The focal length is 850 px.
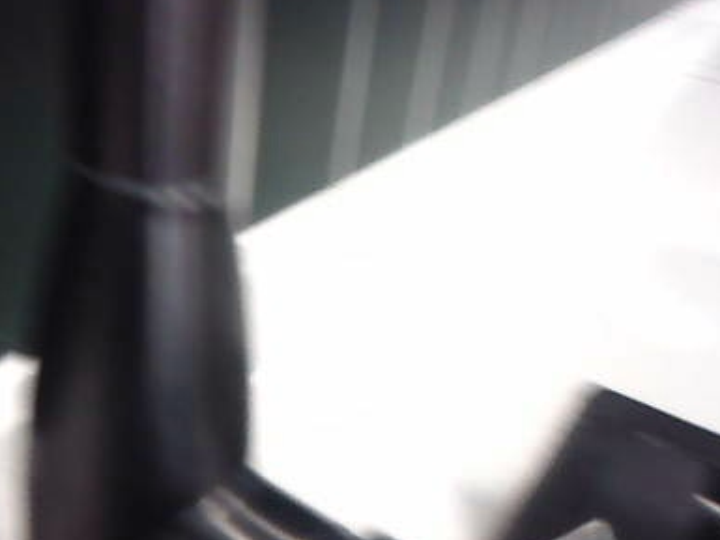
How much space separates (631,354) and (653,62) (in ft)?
1.492

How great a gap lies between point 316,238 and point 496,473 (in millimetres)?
106

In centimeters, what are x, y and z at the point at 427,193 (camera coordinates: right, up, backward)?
(3.0, 3.4, -37.7)

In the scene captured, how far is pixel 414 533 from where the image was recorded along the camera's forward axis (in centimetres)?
26.1

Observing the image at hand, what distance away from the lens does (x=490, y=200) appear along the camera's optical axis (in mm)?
448

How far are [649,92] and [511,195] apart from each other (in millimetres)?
386

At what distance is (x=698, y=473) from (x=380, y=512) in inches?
4.74

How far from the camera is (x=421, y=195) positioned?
0.372 m

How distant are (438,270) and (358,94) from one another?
0.124m

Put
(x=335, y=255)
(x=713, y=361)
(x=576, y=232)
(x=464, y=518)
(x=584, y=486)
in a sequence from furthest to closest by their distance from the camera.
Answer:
(x=576, y=232) > (x=713, y=361) > (x=335, y=255) > (x=584, y=486) > (x=464, y=518)

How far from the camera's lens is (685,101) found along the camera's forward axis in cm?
81.5

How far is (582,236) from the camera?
49.8 cm

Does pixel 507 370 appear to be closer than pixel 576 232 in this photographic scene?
Yes

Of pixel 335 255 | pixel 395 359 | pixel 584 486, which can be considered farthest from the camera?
pixel 395 359

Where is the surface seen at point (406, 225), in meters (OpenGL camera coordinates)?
(0.020, 0.019, -0.359)

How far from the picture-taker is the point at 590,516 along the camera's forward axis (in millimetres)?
279

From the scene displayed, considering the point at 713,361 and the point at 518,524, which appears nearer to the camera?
the point at 518,524

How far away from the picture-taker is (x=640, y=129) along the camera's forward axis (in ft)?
2.342

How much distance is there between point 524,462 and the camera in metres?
0.303

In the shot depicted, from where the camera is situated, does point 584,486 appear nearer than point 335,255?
Yes

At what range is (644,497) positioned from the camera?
289 millimetres

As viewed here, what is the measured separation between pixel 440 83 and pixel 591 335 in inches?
5.29

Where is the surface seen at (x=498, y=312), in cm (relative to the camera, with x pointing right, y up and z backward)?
(6.5, -2.0, -39.8)
